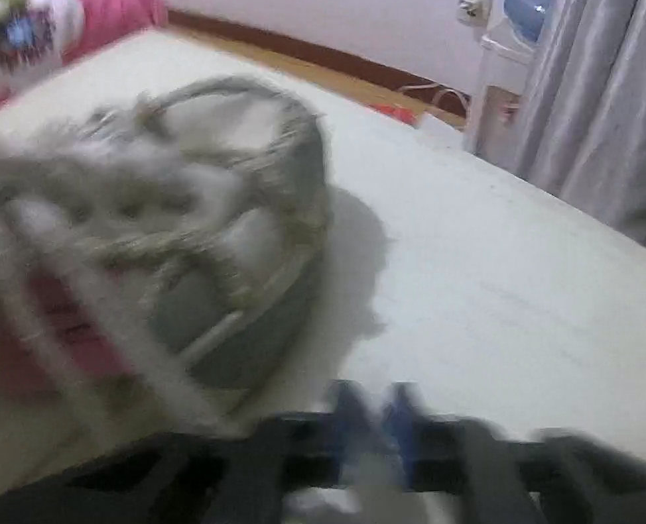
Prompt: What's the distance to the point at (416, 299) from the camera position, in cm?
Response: Around 20.3cm

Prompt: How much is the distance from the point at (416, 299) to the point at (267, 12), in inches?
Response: Around 61.7in

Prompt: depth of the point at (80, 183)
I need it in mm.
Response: Around 120mm

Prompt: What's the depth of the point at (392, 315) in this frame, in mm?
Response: Around 198mm

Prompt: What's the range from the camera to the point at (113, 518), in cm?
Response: Around 5.8cm

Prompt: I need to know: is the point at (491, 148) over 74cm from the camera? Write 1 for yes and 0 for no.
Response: 1

